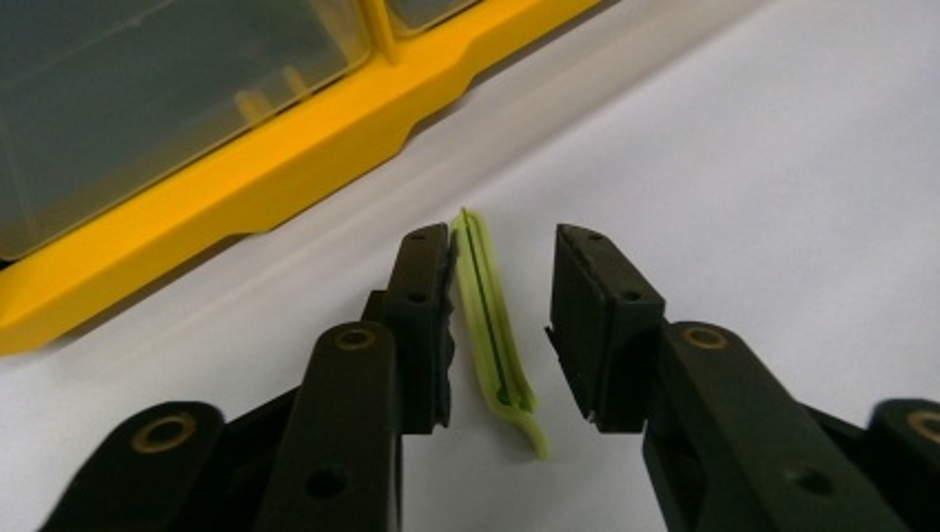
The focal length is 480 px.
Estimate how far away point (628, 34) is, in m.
0.167
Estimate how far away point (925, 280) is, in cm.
12.5
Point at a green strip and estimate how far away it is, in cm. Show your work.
Location: (495, 322)
Opposite edges: (457, 215), (517, 426)
Size in the image = sqrt((517 - 457)^2 + (426 - 215)^2) = 219 px
Real size ≈ 6.0 cm
Depth = focal length * real size / size in the image = 480 * 6.0 / 219 = 13.2 cm
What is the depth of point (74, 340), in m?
0.134
